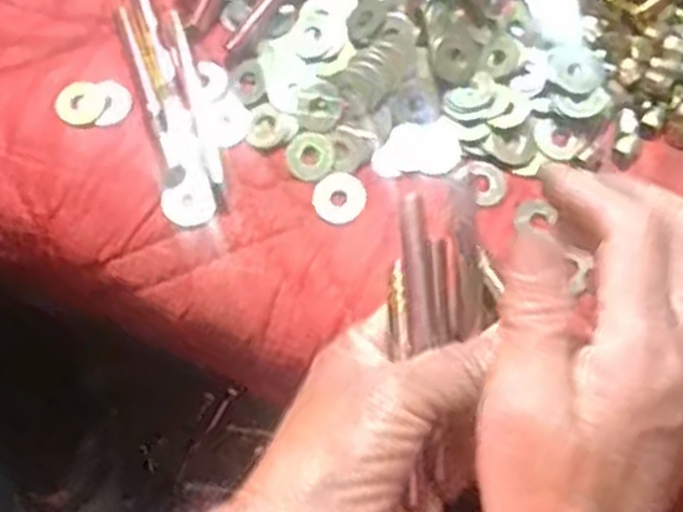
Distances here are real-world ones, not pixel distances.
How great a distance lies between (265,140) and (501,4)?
12.9 cm

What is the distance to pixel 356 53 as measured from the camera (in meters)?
0.414

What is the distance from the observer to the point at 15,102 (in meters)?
0.417

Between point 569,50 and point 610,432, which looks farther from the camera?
point 569,50

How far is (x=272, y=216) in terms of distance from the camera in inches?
15.90

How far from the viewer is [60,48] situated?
42.8 centimetres

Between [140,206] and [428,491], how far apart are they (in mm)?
174

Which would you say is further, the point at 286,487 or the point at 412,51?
the point at 412,51

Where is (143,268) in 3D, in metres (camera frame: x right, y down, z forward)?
(-0.086, 0.005, 0.399)

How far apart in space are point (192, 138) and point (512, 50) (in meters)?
0.151

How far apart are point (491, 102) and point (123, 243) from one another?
0.575ft

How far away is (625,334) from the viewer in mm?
264

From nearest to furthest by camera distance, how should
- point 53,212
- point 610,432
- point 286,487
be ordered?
point 610,432
point 286,487
point 53,212

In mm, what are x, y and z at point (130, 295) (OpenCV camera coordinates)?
(-92, 17, 402)

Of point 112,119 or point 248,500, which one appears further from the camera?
point 112,119

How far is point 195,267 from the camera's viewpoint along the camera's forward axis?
39.9cm

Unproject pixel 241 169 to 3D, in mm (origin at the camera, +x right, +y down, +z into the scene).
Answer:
(-45, -38, 409)

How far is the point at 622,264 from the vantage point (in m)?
0.270

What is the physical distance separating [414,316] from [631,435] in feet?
0.345

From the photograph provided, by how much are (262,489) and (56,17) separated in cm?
25.3

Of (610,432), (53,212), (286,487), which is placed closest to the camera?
(610,432)

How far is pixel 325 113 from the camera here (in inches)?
16.18

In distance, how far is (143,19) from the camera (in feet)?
1.409
